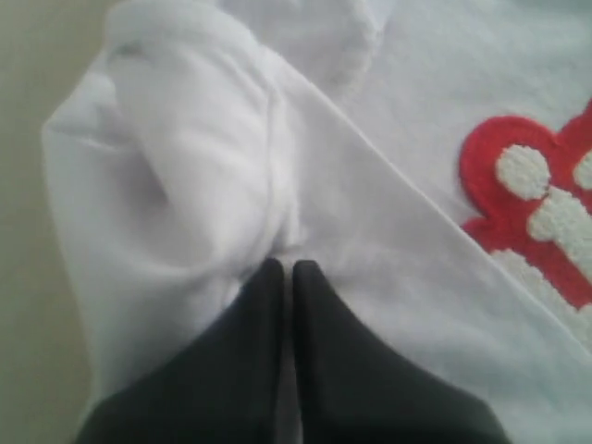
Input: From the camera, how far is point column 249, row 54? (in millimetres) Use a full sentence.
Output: Seen from the camera, point column 249, row 54 lies at a depth of 140 millimetres.
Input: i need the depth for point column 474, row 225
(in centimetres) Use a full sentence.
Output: In camera coordinates, point column 474, row 225 has a depth of 13.5 centimetres.
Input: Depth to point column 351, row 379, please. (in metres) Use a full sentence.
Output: The range from the camera to point column 351, row 379 is 0.070 metres.
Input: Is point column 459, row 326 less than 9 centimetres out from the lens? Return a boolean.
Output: False
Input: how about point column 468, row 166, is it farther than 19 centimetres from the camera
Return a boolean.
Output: False
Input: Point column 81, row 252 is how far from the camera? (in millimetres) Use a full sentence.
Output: The depth of point column 81, row 252 is 123 millimetres.
